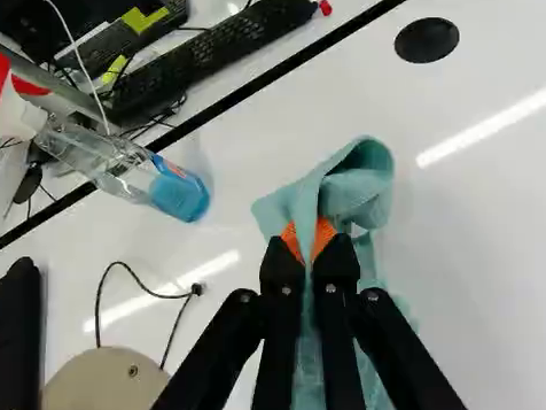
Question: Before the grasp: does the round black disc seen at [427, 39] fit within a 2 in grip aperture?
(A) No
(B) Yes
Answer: (A)

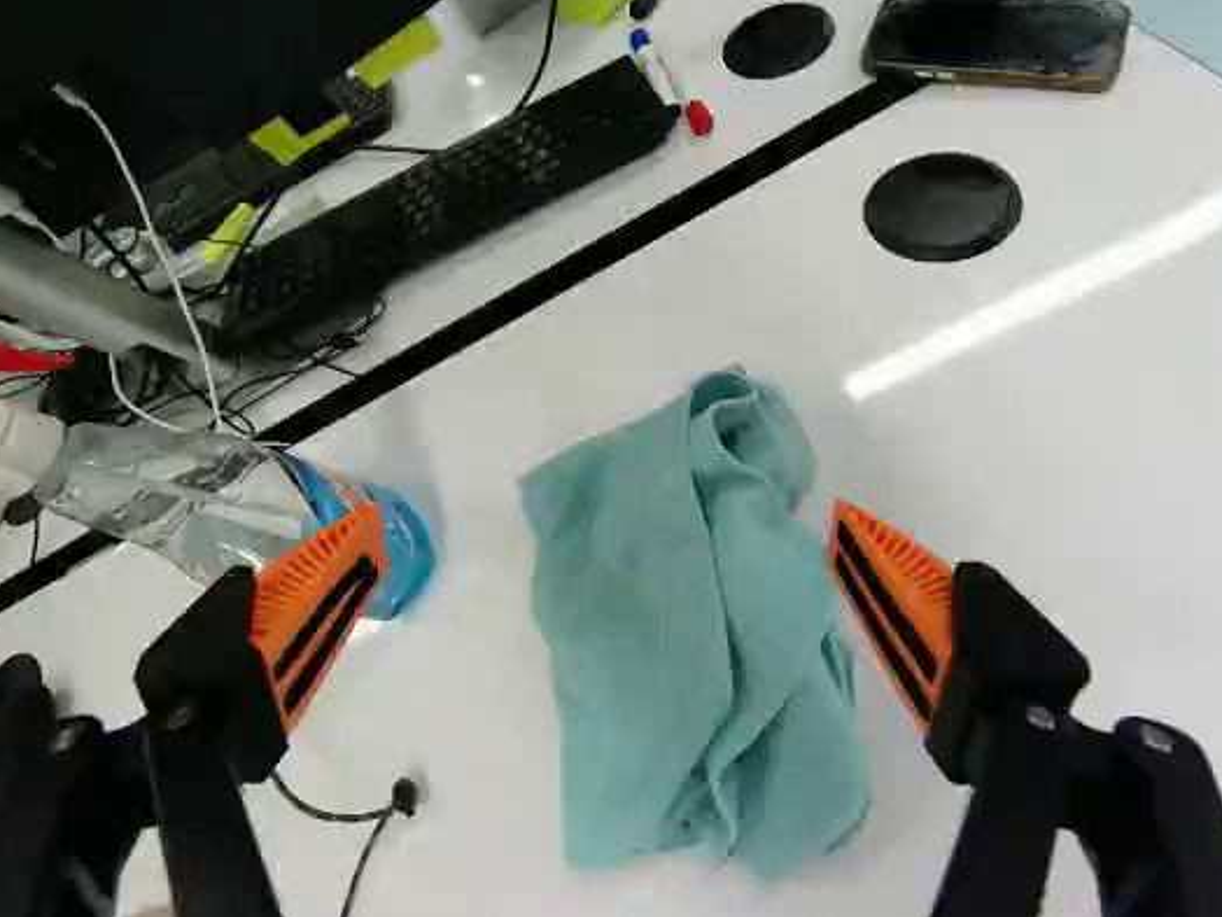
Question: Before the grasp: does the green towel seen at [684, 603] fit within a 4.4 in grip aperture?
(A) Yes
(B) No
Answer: (B)

